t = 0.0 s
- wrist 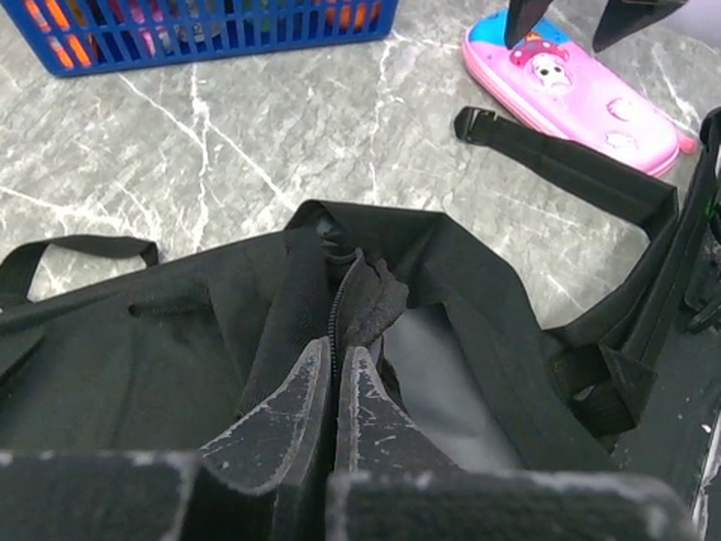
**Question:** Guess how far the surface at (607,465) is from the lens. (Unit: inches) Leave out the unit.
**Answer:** 13.0

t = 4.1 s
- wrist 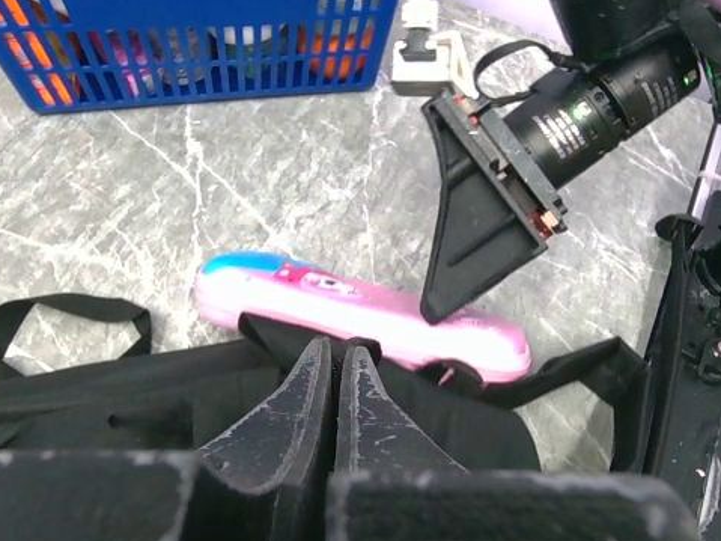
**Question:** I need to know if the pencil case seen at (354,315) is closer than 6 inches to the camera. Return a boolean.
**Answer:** False

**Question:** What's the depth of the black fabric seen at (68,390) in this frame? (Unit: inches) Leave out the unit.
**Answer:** 15.6

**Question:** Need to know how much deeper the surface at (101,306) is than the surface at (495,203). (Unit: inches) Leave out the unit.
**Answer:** 5.1

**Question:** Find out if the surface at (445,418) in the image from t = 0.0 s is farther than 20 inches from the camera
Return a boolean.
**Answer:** False

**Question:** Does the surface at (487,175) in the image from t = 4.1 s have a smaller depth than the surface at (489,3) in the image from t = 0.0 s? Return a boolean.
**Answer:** True

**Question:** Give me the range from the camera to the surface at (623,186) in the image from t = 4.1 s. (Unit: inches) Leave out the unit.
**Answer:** 22.5

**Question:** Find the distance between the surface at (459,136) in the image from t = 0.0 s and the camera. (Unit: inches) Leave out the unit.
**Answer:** 21.1

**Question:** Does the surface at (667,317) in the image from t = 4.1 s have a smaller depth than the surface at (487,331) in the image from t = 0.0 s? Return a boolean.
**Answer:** False

